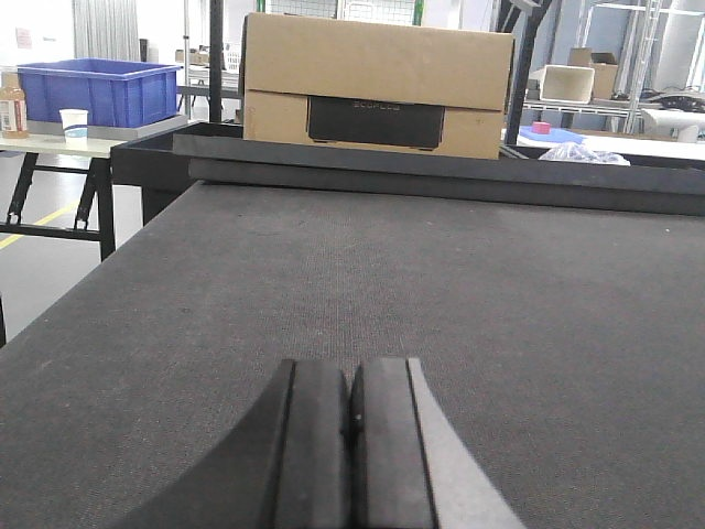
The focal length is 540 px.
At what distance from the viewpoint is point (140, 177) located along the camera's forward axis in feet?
4.378

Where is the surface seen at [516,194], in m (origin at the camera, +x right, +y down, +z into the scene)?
(0.311, -0.081, 0.967)

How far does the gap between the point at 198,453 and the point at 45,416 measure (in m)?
0.105

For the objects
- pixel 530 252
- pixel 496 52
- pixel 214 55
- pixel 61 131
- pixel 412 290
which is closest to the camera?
pixel 412 290

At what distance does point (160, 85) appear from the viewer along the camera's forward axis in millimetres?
1669

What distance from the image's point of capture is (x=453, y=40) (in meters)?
0.920

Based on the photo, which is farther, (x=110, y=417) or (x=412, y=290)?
(x=412, y=290)

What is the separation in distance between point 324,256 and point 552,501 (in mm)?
391

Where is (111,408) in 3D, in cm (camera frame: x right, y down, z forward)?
(-14.9, 10.9, 35.7)

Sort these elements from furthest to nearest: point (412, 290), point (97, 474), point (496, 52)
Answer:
point (496, 52) > point (412, 290) > point (97, 474)

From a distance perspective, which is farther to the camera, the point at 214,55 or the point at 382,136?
the point at 214,55

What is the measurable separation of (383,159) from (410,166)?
0.048 metres

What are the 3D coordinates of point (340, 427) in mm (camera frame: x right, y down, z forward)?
(0, 31, 90)

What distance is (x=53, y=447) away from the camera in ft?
1.049

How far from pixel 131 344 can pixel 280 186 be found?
0.561 metres

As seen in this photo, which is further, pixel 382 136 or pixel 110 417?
pixel 382 136

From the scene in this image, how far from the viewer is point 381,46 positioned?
918 mm

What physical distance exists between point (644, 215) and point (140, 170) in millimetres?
1091

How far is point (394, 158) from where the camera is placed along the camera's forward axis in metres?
0.937

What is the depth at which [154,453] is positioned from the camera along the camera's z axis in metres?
0.321

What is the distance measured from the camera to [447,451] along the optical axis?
8.6 cm

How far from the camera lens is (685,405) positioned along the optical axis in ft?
1.335

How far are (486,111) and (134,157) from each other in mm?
836
